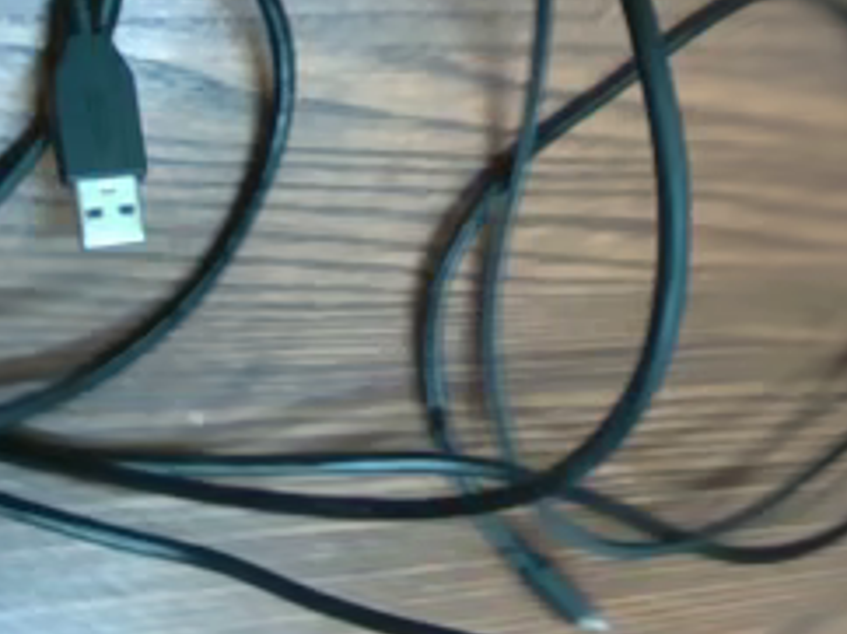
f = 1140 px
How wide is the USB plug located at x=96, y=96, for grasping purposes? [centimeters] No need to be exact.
My estimate is 2 cm.

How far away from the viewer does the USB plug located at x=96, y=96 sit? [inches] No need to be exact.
Approximately 9 in.

